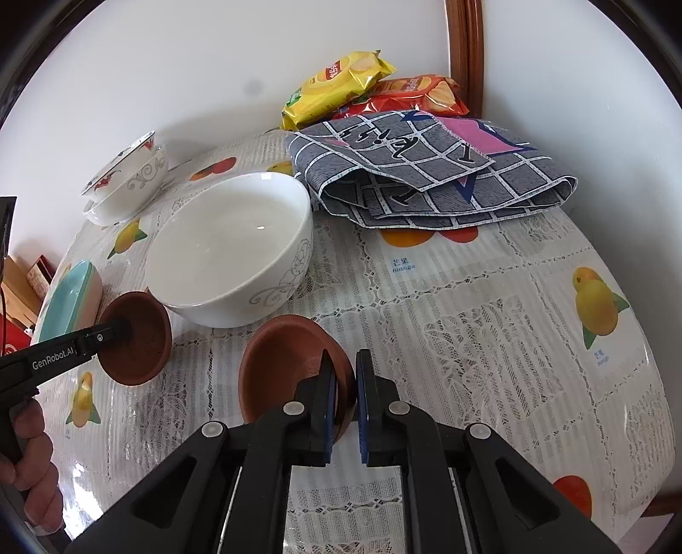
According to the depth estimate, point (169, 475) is 43 millimetres from the camera.
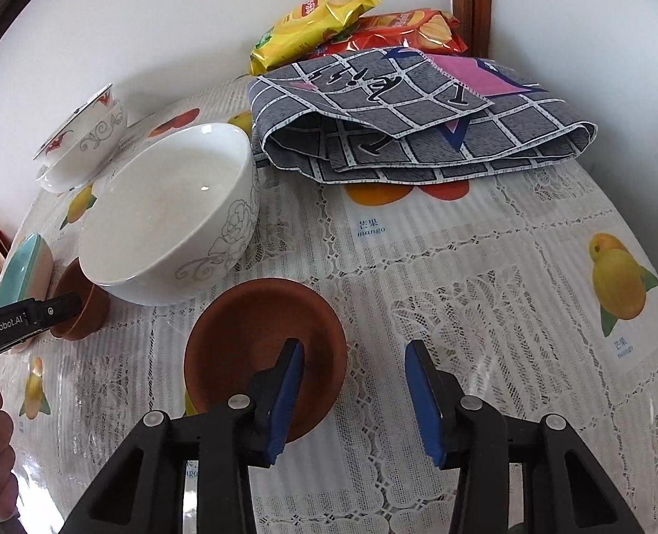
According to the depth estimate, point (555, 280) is 130 millimetres from the camera.
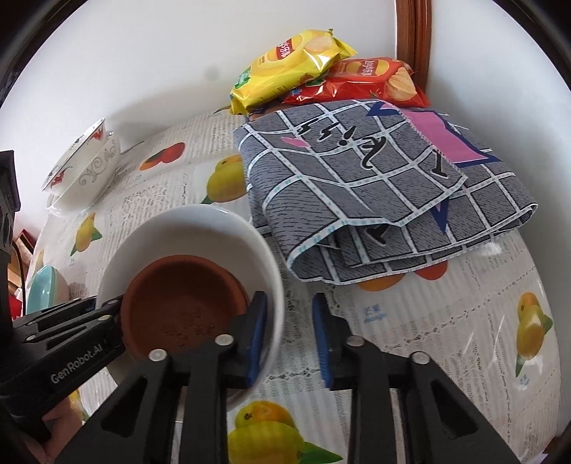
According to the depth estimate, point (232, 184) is 216 millimetres from the camera.
